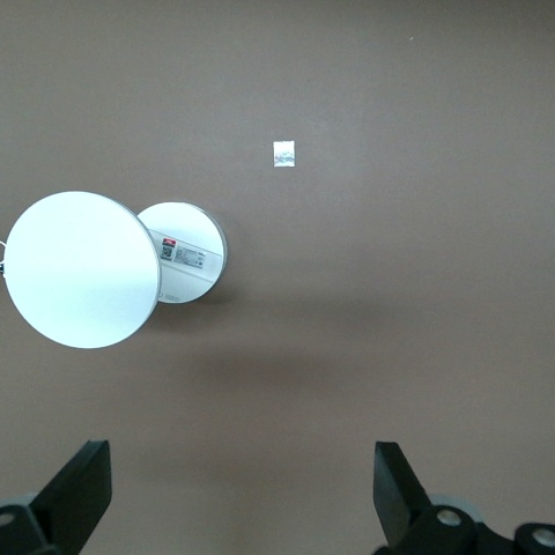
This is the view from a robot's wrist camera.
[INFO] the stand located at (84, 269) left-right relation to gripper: left
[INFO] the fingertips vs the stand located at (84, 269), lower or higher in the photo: lower
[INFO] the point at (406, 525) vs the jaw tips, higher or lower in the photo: lower
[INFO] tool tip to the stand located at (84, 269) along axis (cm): 17
